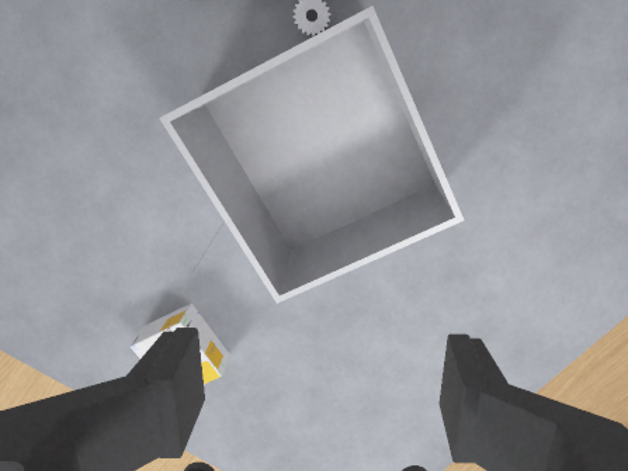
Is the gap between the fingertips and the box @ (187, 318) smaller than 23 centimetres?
no

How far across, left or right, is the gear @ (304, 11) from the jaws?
About 29 millimetres left.

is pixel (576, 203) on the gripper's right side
yes

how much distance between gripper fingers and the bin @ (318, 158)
Around 310 millimetres to the bin @ (318, 158).

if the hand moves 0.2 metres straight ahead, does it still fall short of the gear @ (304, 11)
yes

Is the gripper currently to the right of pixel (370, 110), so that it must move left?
no

